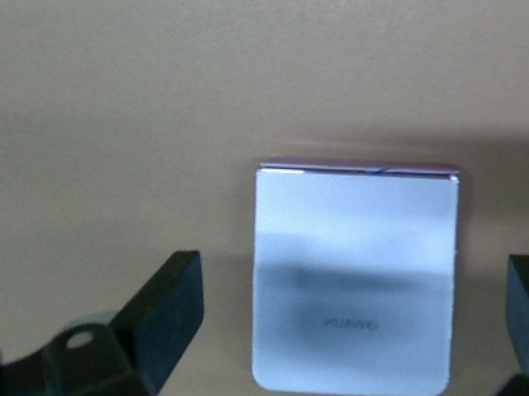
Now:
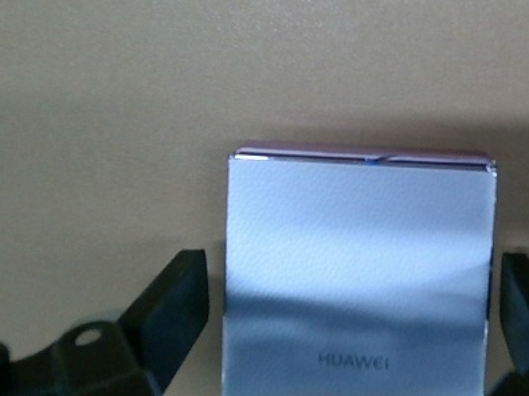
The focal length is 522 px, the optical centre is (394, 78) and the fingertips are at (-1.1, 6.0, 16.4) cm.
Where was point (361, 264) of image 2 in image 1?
[357, 249]
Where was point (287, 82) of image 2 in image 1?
[298, 96]
